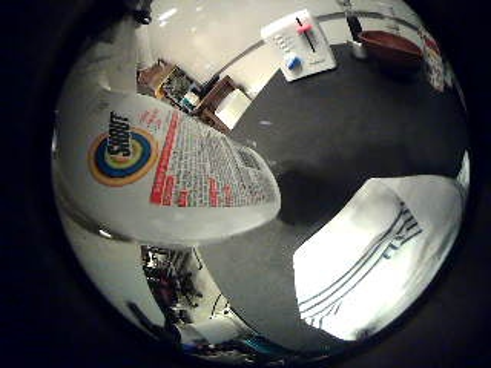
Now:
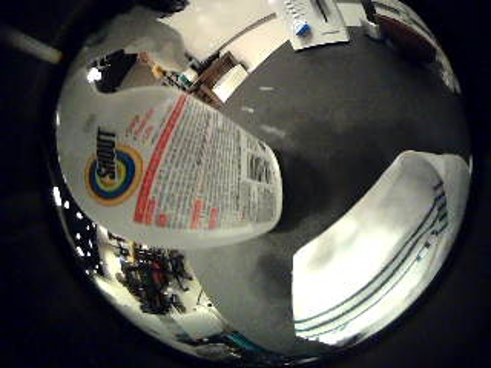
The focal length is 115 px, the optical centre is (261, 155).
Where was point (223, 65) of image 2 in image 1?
[223, 88]
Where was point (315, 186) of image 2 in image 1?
[306, 202]
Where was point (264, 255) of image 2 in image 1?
[271, 253]
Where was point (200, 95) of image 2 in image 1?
[203, 119]
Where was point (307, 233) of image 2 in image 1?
[303, 236]
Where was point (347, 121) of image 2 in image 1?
[329, 151]
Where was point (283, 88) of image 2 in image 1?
[279, 121]
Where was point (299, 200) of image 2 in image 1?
[296, 213]
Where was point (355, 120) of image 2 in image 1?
[335, 149]
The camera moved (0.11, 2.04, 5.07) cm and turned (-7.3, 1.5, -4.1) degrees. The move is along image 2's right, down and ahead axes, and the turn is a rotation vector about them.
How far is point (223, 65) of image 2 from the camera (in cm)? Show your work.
In image 1: (223, 88)
Lens distortion: too large to triangulate
Depth by eye: about 79.5 cm
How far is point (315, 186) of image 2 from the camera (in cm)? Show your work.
In image 1: (306, 202)
Lens distortion: small
Without the rotation = (306, 202) rotated by (7.3, -1.5, 4.1) degrees = (298, 188)
Parallax in x = 298 - 315 = -17 px
Pixels from centre = 298 - 261 = 37 px
Depth = (focal length * move right - pixels from centre * move ahead) / parallax = (115 * 0.11 - 37 * 5.07) / (-17) = (12.65 - 187.59) / (-17) = -174.94 / (-17) = 10.3 cm
